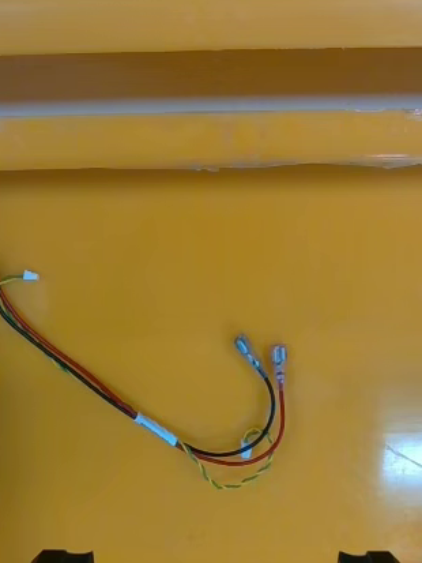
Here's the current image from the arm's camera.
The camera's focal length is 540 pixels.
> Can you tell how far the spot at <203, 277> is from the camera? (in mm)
241
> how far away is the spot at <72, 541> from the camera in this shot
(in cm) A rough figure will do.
29
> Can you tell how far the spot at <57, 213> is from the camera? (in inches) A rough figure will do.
9
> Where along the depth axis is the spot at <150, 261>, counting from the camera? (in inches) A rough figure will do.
9
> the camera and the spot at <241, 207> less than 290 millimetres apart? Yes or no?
Yes.
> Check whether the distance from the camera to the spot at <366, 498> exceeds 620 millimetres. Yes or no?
No.
